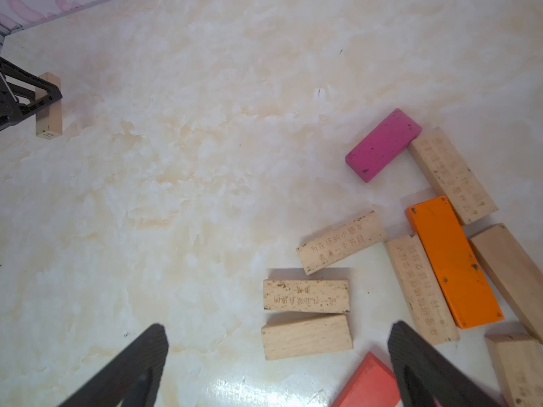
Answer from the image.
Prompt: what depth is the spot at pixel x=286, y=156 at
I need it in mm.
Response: 249 millimetres

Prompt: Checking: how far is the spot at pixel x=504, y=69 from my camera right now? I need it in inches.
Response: 7.9 inches

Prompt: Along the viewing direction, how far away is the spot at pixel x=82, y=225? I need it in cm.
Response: 32.1 centimetres

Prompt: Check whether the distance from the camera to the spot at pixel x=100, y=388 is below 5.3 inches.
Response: yes

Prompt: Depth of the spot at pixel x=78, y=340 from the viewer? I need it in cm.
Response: 28.8 centimetres

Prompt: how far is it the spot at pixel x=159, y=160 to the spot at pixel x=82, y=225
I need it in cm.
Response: 14.0 centimetres

